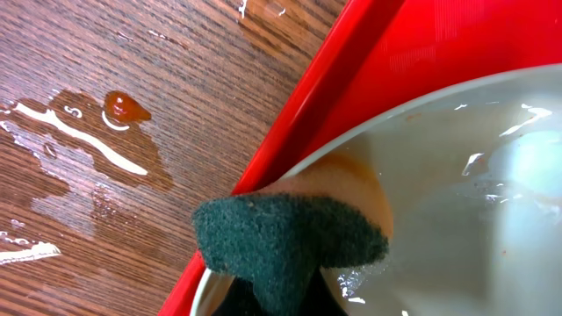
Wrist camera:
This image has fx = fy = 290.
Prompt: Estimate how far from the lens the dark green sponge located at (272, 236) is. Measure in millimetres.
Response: 66 millimetres.

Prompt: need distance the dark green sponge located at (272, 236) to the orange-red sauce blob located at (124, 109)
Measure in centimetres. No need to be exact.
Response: 6 centimetres.

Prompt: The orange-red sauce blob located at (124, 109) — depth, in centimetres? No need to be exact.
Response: 8 centimetres.

